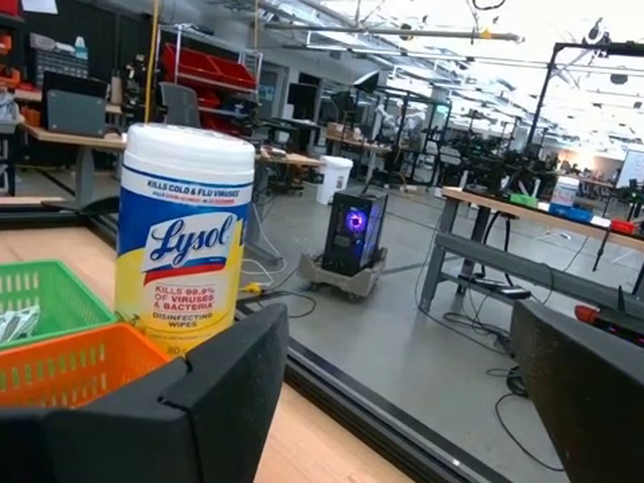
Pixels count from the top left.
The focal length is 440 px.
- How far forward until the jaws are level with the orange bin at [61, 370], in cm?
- 16.7cm in the pointing direction.
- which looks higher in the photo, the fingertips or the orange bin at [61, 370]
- In the photo, the fingertips appear higher than the orange bin at [61, 370].
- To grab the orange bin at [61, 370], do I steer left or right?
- Hmm, left.
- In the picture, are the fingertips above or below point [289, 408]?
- In the picture, the fingertips are above point [289, 408].
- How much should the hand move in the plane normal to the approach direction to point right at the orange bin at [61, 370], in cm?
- Move 22.8cm to the left and 14.3cm down.
